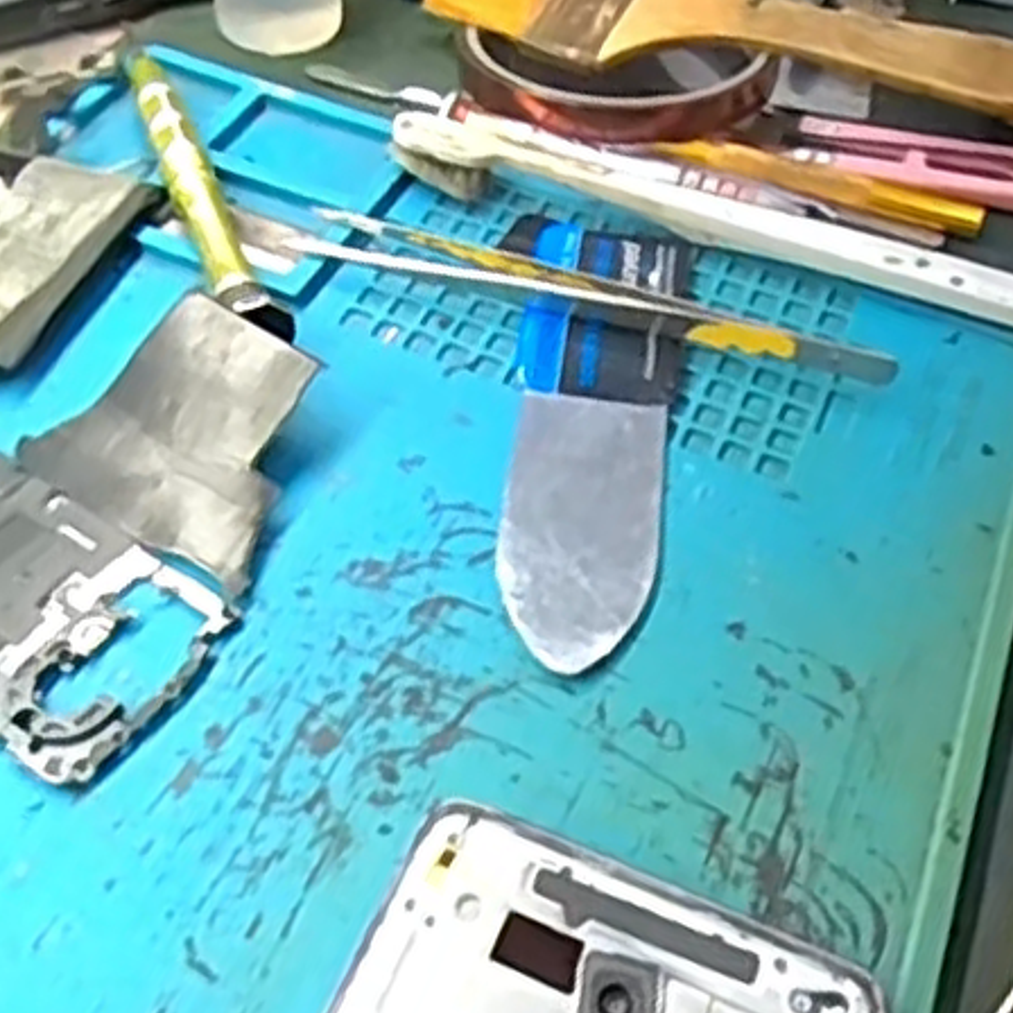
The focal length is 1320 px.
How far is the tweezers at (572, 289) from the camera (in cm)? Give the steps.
Edge pixels: (231, 217), (893, 360)
Actual span across the view ≈ 14.9 cm
Span in pixels = √((893 - 231)² + (360 - 217)²) = 677 px
Depth = focal length · actual span / span in pixels = 1320 · 14.9 / 677 = 29.1 cm
